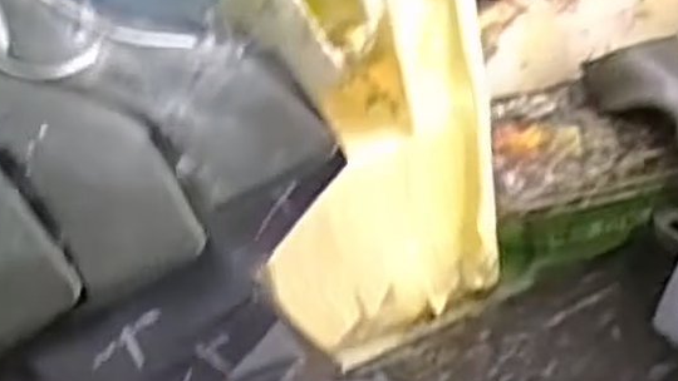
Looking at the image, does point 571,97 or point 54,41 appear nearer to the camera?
point 54,41

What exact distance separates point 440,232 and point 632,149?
0.134 meters

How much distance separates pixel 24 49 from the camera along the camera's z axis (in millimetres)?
317

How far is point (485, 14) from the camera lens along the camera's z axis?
582 mm

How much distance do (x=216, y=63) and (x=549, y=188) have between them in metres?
0.242

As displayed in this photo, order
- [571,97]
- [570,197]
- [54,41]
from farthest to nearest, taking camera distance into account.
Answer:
[571,97] > [570,197] > [54,41]

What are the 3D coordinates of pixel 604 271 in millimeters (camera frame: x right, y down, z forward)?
(136, 42, 491)

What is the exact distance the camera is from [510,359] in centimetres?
44.8

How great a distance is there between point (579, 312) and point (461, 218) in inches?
2.89

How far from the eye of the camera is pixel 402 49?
41.3 cm

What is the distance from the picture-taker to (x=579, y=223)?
0.510 m

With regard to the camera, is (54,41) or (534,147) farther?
(534,147)

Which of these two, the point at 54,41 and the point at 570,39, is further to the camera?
the point at 570,39

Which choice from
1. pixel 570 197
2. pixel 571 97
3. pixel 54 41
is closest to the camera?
pixel 54 41

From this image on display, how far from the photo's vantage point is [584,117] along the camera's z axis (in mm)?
556

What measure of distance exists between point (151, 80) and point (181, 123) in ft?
0.064

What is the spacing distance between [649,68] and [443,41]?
0.199 m

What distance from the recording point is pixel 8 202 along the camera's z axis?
0.892ft

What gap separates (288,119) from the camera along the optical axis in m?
0.308

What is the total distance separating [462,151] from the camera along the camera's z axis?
0.441m

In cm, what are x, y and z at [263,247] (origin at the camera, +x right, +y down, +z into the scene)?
(-2.7, 2.1, 35.4)

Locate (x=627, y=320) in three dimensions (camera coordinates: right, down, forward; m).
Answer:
(0.138, 0.062, 0.458)
